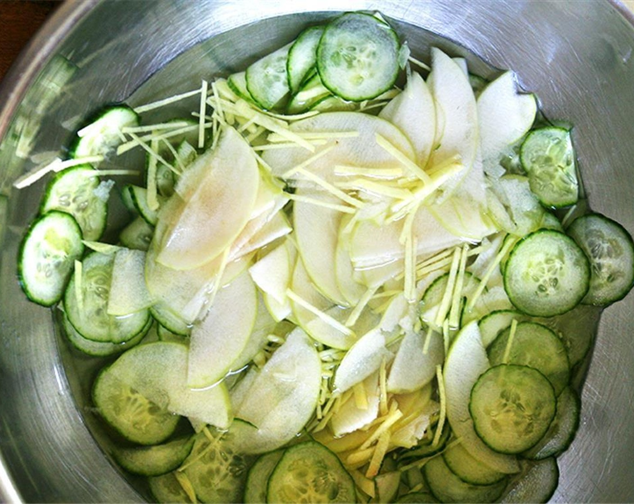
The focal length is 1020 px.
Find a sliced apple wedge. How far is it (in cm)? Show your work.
Position in the image: (453, 117)
Endpoints: (444, 52), (451, 193)
Apparent size = sqrt((451 - 444)**2 + (193 - 52)**2) = 141 px
True size ~ 6.7 cm
Distance from the camera = focal length * true size / apparent size = 1020 * 6.7 / 141 = 48.5 cm
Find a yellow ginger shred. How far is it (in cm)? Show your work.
Position in the image: (458, 289)
Endpoints: (453, 328), (466, 243)
Apparent size = sqrt((466 - 453)**2 + (328 - 243)**2) = 86 px
True size ~ 4.0 cm
Distance from the camera = focal length * true size / apparent size = 1020 * 4.0 / 86 = 47.4 cm
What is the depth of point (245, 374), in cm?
48.9
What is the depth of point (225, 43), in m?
0.503
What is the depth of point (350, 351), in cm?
47.5
